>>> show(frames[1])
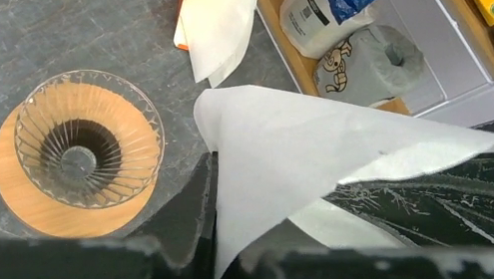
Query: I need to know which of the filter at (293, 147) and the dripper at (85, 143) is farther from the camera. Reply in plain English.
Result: It's the dripper.
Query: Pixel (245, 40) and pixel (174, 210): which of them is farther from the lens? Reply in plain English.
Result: Looks like pixel (245, 40).
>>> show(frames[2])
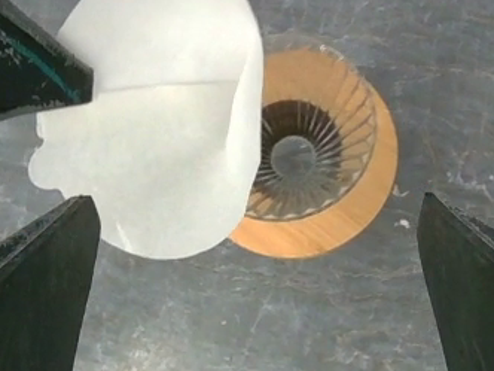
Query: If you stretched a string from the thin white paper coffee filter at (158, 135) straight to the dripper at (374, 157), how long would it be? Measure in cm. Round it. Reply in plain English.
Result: Close to 15 centimetres.
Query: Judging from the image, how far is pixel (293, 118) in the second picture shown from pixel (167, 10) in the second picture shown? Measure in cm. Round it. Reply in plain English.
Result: Just about 17 centimetres.
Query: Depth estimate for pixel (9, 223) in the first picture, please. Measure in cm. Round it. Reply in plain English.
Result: Its depth is about 41 centimetres.
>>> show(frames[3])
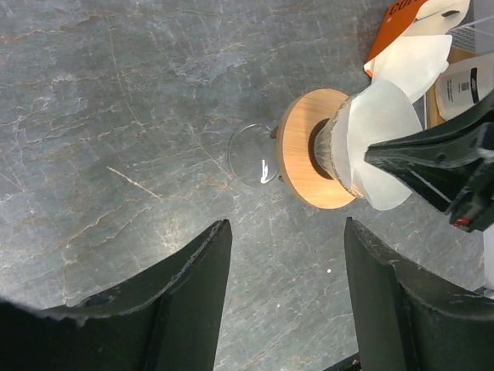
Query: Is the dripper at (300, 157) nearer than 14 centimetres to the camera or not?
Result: nope
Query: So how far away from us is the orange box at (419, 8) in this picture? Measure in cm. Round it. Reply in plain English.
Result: About 50 centimetres.
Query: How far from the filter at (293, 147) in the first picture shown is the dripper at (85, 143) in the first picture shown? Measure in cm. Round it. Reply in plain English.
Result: Best guess: 25 centimetres.
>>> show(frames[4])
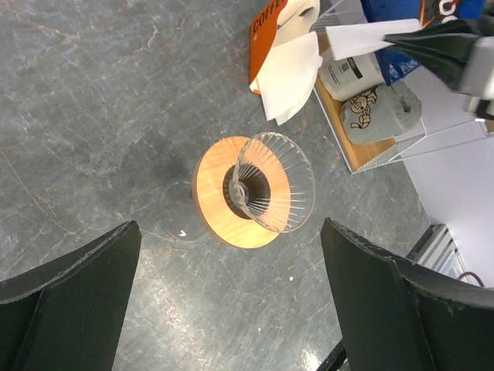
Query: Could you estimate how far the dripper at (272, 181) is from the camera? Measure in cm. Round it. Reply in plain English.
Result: That's 37 centimetres.
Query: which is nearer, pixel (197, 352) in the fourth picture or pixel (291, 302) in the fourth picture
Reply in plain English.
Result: Pixel (197, 352) in the fourth picture, I think.
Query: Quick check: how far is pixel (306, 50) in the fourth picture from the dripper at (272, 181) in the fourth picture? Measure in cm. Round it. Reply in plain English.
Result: That's roughly 29 centimetres.
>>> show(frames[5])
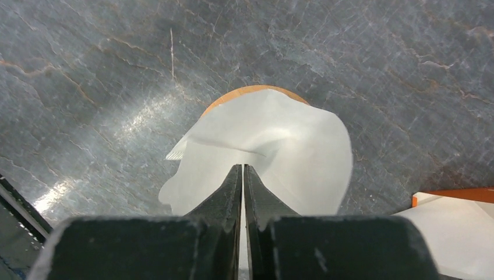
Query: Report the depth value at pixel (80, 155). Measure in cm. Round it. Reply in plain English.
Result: I'd say 36 centimetres.
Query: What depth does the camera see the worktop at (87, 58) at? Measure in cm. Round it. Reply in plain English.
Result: Around 34 centimetres.
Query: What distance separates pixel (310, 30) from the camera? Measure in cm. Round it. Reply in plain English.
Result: Somewhere near 33 centimetres.
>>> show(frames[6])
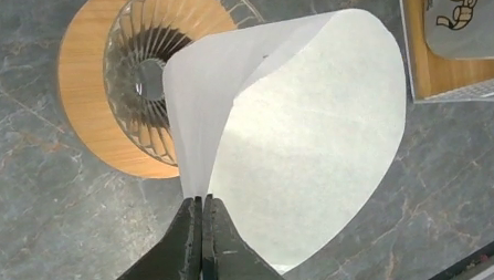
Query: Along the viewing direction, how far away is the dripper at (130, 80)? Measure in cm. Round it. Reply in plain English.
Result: 28 centimetres from the camera.
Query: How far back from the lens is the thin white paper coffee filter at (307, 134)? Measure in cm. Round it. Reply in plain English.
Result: Maybe 18 centimetres.
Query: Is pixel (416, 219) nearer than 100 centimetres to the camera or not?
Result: yep
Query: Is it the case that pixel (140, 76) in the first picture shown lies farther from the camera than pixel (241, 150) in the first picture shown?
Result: yep
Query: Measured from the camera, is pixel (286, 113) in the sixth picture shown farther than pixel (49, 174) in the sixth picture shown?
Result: nope
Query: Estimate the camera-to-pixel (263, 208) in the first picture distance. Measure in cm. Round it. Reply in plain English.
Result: Somewhere near 10 centimetres.
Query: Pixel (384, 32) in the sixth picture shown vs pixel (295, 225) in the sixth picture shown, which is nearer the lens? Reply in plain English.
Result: pixel (384, 32) in the sixth picture shown
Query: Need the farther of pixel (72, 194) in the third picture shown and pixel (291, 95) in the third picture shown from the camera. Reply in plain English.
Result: Pixel (291, 95) in the third picture shown is more distant.
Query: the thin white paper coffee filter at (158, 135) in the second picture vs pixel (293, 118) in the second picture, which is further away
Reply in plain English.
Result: Probably pixel (293, 118) in the second picture.
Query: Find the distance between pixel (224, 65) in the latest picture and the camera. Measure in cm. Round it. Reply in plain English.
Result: The depth is 15 centimetres.
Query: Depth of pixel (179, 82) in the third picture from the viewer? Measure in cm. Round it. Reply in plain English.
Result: The camera is 44 centimetres from pixel (179, 82) in the third picture.
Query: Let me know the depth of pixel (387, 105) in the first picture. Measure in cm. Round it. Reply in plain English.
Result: Its depth is about 69 centimetres.
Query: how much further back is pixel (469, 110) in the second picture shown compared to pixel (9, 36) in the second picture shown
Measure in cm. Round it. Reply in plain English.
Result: Looks like 29 centimetres.
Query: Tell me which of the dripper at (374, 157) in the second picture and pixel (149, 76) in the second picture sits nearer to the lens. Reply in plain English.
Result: I'd say pixel (149, 76) in the second picture.
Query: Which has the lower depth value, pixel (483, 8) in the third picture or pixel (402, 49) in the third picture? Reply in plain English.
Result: Pixel (402, 49) in the third picture sits closer.
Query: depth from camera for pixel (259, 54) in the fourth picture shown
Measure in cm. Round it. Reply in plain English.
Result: Maybe 55 centimetres.
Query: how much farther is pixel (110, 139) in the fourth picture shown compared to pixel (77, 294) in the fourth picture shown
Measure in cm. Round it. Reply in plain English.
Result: About 34 centimetres further away.
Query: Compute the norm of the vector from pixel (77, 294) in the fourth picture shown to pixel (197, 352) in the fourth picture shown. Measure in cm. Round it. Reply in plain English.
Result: Roughly 40 centimetres in a straight line.
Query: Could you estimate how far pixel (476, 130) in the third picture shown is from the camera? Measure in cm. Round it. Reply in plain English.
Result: Estimated at 21 centimetres.
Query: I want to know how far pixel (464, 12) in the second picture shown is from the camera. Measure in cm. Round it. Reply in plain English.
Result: Close to 51 centimetres.
